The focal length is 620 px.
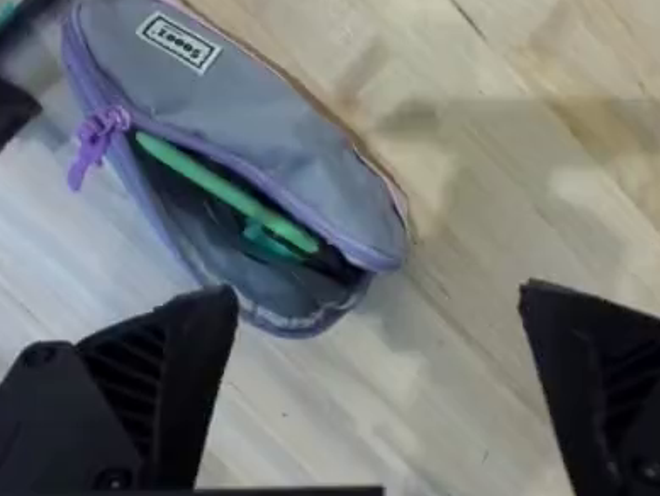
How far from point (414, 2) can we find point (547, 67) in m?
0.087

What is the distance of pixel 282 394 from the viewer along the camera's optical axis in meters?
0.427

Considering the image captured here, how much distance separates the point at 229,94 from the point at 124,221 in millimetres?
137

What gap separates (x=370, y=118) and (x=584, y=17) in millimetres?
137

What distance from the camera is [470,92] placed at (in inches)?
14.55

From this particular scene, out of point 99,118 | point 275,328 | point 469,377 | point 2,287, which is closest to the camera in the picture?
point 99,118

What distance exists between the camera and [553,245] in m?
0.382

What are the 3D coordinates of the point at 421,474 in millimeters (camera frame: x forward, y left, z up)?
(427, -64, -158)

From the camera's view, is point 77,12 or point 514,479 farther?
point 514,479

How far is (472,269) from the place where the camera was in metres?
0.392

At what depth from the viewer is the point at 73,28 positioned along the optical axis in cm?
31.2

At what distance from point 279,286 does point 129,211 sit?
5.24 inches

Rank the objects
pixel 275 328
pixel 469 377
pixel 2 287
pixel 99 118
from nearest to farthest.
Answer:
pixel 99 118
pixel 275 328
pixel 469 377
pixel 2 287

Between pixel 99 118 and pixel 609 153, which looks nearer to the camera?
pixel 99 118

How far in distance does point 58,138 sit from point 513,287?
0.305m

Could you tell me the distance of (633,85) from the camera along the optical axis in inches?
14.04

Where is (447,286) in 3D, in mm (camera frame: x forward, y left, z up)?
(396, -76, -25)

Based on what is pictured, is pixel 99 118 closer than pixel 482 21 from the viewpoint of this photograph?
Yes

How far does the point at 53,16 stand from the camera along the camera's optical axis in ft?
1.289

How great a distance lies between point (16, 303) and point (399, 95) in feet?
0.959

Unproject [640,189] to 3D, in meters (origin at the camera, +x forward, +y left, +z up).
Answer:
(0.368, -0.190, 0.036)

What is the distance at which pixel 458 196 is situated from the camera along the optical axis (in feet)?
1.258

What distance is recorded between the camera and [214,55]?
333mm
